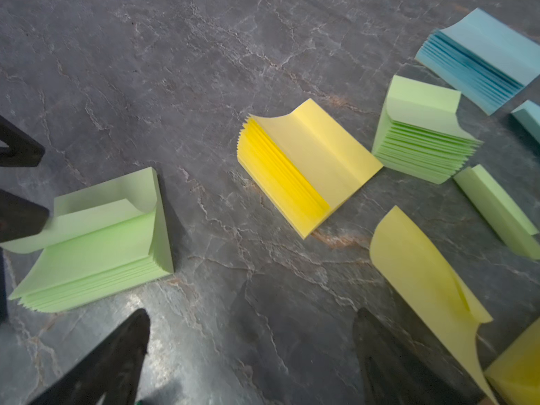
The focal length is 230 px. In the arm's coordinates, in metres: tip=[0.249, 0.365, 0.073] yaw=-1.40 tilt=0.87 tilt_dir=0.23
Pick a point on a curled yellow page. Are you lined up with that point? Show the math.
Curled yellow page: at (407, 258)
Spot straight below the gripper: (255, 315)
Offset right in the image ≈ 0.099 m
Offset up in the image ≈ 0.032 m
Image right, in the arm's axes = (cos(yaw), sin(yaw)) = (cos(-1.40), sin(-1.40)) = (0.170, -0.985)
Image up, in the arm's axes = (-sin(yaw), cos(yaw)) = (0.985, 0.170)
Move = offset right * image right + offset up * image up = 0.099 * (0.170, -0.985) + 0.032 * (0.985, 0.170) = (0.048, -0.092) m
Target = tip + move = (0.249, 0.365) + (0.048, -0.092) = (0.297, 0.273) m
Length of the move = sqrt(0.048^2 + (-0.092)^2) = 0.104 m
Lined up (within 0.02 m)? 0.104 >= 0.02, so no
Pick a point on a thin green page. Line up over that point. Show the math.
Thin green page: at (492, 202)
Spot straight below the gripper: (255, 315)
Offset right in the image ≈ 0.167 m
Offset up in the image ≈ 0.068 m
Image right, in the arm's axes = (cos(yaw), sin(yaw)) = (cos(-1.40), sin(-1.40)) = (0.170, -0.985)
Image up, in the arm's axes = (-sin(yaw), cos(yaw)) = (0.985, 0.170)
Move = offset right * image right + offset up * image up = 0.167 * (0.170, -0.985) + 0.068 * (0.985, 0.170) = (0.095, -0.153) m
Target = tip + move = (0.249, 0.365) + (0.095, -0.153) = (0.344, 0.212) m
Length of the move = sqrt(0.095^2 + (-0.153)^2) = 0.180 m
Already lined up (within 0.02 m)? 0.180 >= 0.02, so no
